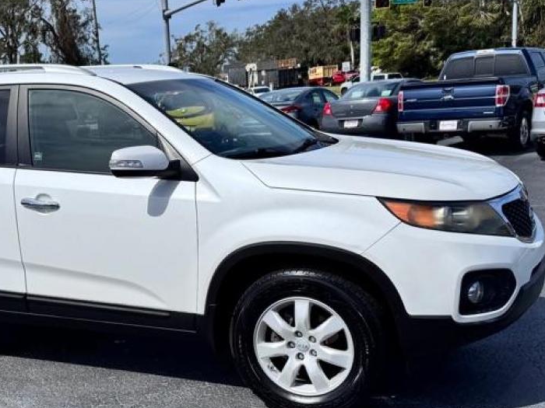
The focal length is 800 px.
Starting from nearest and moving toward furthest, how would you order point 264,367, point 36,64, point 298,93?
1. point 264,367
2. point 36,64
3. point 298,93

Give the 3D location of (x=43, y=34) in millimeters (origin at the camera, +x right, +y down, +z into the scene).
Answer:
(-16705, -12456, 58172)

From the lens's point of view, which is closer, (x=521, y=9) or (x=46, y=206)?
(x=46, y=206)

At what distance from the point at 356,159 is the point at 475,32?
63.7 m

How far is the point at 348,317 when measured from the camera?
155 inches

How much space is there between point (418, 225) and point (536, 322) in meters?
2.16

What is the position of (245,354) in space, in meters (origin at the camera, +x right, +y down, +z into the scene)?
(-0.14, 0.78, 4.10)

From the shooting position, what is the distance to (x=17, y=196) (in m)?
4.44

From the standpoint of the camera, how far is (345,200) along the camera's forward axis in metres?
3.93

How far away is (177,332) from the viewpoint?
4240 millimetres

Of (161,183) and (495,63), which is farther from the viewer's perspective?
(495,63)

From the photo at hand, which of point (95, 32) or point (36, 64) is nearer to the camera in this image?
point (36, 64)

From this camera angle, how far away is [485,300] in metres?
3.95

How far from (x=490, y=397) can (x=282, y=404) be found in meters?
1.13

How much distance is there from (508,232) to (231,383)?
1.69 meters

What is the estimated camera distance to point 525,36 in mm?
66485

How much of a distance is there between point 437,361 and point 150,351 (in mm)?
1778

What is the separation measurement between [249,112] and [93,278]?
151 cm

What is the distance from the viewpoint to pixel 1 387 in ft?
15.0

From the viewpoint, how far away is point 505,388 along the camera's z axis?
449cm

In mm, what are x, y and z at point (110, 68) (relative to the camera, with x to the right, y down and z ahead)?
(-1040, -873, 5130)

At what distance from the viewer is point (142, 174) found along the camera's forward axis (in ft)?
13.2

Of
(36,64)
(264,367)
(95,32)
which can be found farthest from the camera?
(95,32)
